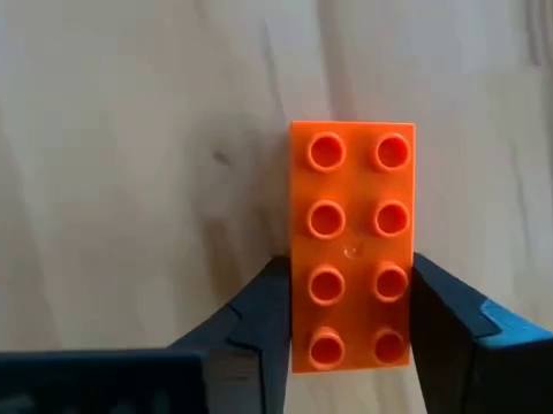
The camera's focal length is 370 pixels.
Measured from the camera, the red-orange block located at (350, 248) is 91 millimetres away.
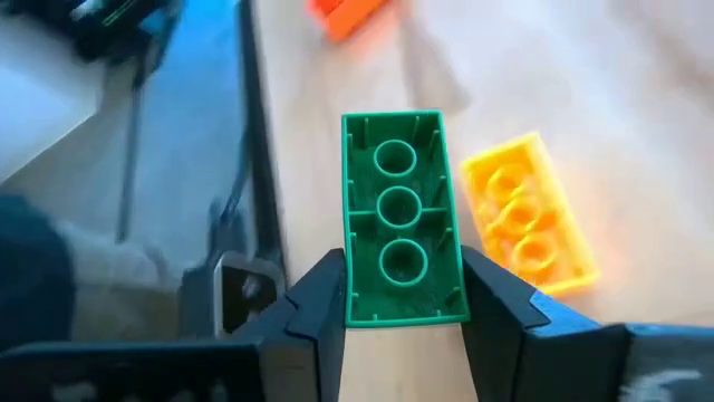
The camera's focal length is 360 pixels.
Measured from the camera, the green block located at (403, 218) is 110 millimetres away.
